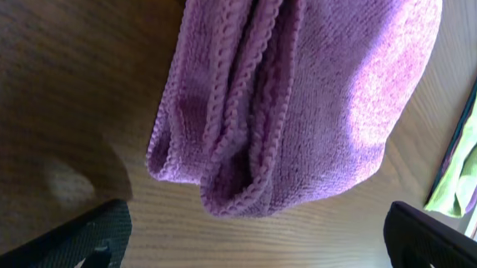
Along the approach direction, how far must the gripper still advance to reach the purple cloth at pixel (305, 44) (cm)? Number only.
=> 2.0
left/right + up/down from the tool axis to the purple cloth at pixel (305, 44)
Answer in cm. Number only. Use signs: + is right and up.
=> (+1.8, +5.5)
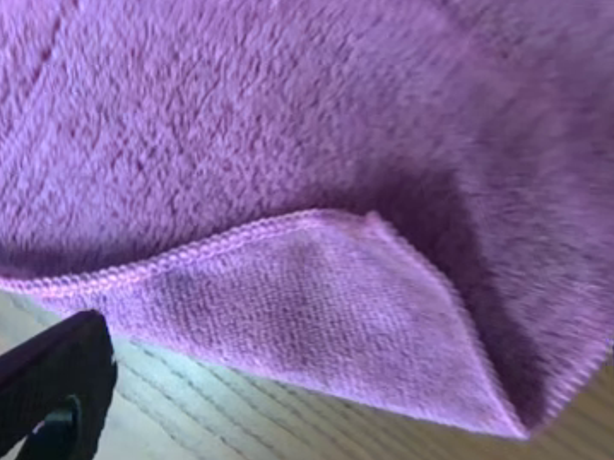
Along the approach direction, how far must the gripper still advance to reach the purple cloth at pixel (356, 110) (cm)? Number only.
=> 6.3
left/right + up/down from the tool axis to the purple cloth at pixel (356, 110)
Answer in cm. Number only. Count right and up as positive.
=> (+0.0, +2.1)
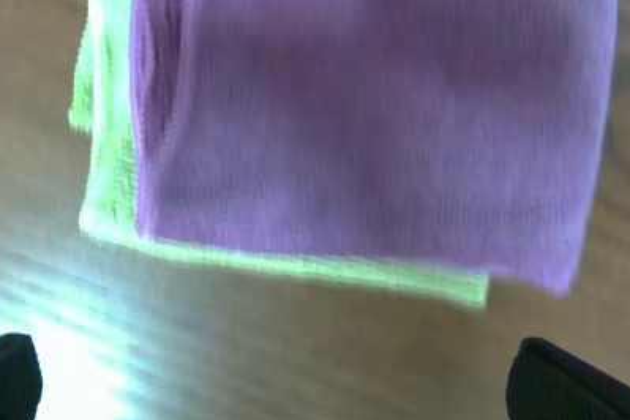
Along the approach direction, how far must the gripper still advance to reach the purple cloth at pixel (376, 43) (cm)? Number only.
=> 8.6
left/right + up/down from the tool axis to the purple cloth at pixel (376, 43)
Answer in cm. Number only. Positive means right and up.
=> (+3.3, +4.1)
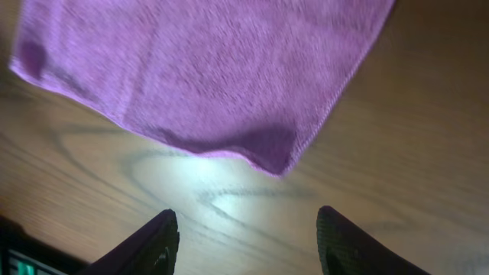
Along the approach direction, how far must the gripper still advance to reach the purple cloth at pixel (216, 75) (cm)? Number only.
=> 14.9
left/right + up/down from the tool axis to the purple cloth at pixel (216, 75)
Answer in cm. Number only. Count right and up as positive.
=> (-2.4, +2.9)
